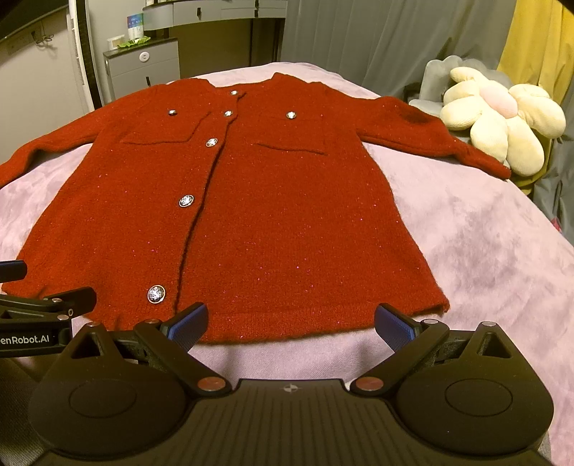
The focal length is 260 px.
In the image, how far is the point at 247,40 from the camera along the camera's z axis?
1679 mm

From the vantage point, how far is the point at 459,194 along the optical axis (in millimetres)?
356

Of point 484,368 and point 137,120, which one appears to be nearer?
point 484,368

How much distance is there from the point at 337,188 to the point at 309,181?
0.04m

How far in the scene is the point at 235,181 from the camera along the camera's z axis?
0.31 metres

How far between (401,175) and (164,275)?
0.34 meters

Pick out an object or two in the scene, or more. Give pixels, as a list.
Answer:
- yellow drape [538, 43]

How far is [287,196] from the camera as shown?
30.3 centimetres

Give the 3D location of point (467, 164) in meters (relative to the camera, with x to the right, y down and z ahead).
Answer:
(0.347, -0.151, 0.426)

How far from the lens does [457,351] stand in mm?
73

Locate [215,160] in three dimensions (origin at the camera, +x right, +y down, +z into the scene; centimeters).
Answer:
(-9.7, -10.5, 33.0)

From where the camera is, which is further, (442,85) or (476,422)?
(442,85)

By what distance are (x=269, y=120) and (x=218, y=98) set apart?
14.5cm

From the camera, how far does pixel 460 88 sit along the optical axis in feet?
2.43

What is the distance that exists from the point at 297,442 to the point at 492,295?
33.4 cm

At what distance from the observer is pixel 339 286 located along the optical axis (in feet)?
0.78

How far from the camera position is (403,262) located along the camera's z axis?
25.7 cm

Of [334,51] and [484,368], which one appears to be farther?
[334,51]
